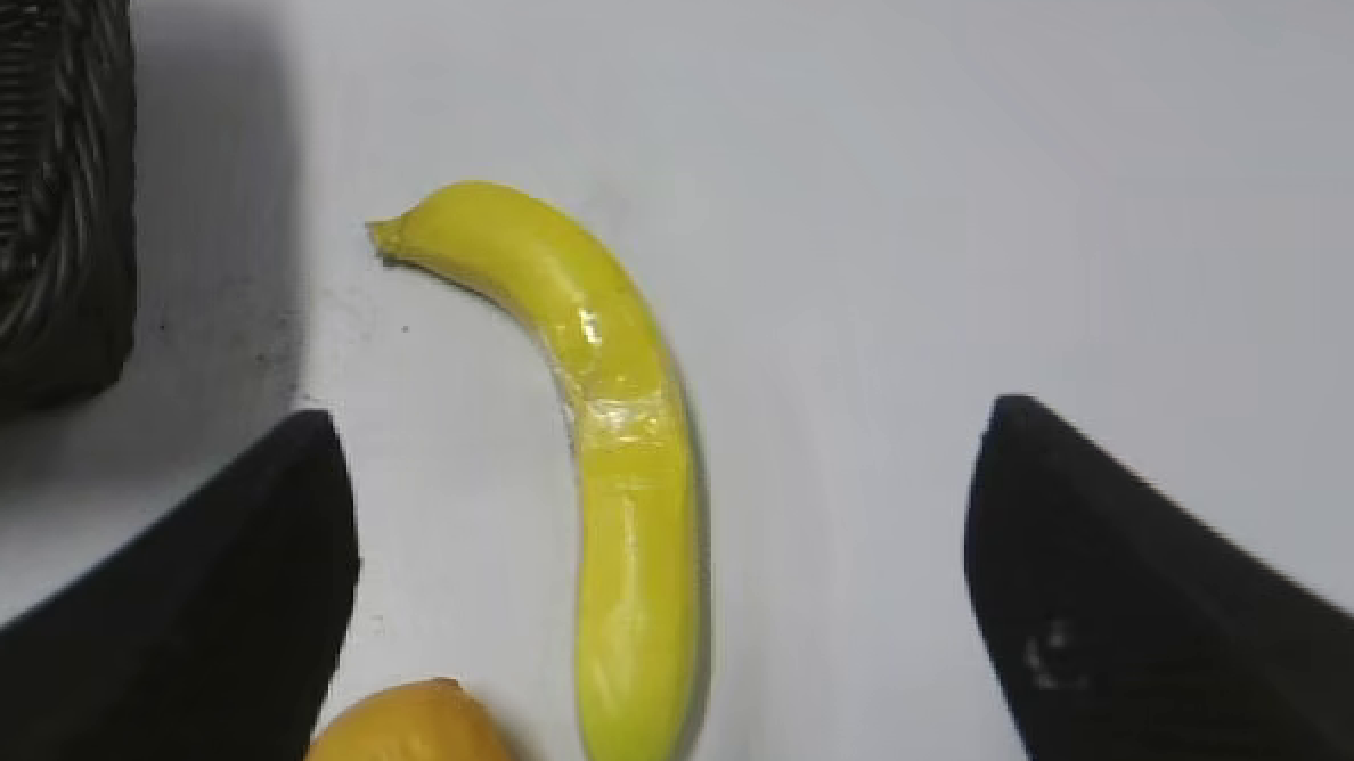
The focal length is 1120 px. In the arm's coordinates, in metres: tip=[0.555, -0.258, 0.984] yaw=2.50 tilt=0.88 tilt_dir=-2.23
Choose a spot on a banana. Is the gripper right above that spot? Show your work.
Banana: at (621, 491)
Where the gripper would land: (644, 679)
Error right in the picture ~ -0.006 m
Error up in the picture ~ 0.047 m
Picture right, in the arm's axes = (cos(yaw), sin(yaw)) = (cos(2.50), sin(2.50)) = (-0.801, 0.598)
Picture up, in the arm's axes = (-sin(yaw), cos(yaw)) = (-0.598, -0.801)
Move = error right * picture right + error up * picture up = -0.006 * (-0.801, 0.598) + 0.047 * (-0.598, -0.801) = (-0.023, -0.041) m
New position = tip + move = (0.555, -0.258) + (-0.023, -0.041) = (0.532, -0.299) m
Length of the move = sqrt((-0.023)**2 + (-0.041)**2) = 0.047 m
Lined up (within 0.02 m)? 0.047 >= 0.02, so no
